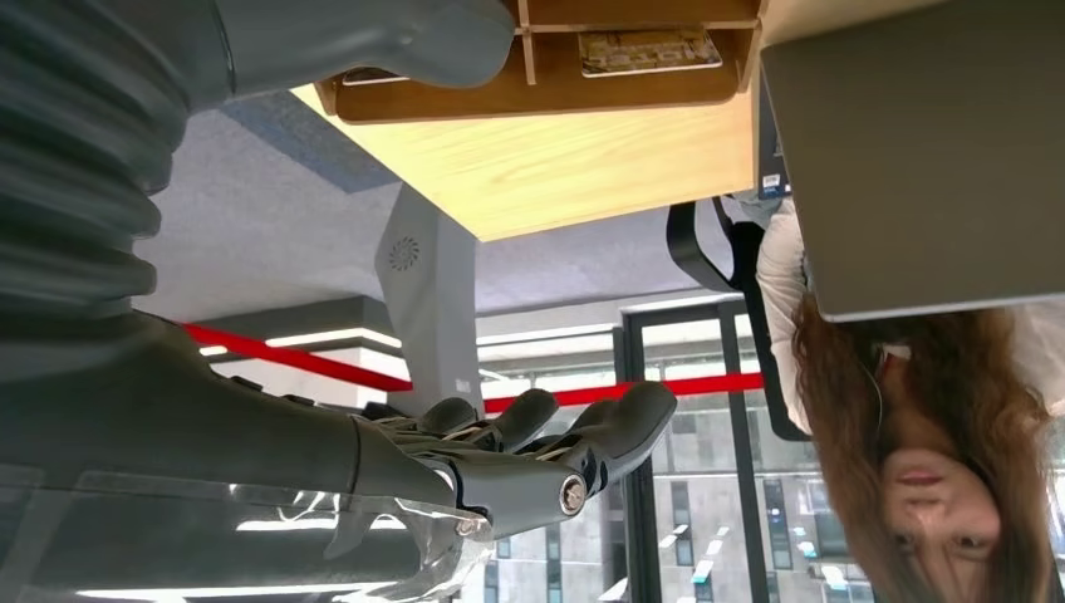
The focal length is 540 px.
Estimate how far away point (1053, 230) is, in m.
0.240
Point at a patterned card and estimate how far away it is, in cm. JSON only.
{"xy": [648, 52], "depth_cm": 22.4}
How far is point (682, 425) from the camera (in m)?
3.948
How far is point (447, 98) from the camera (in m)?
0.261
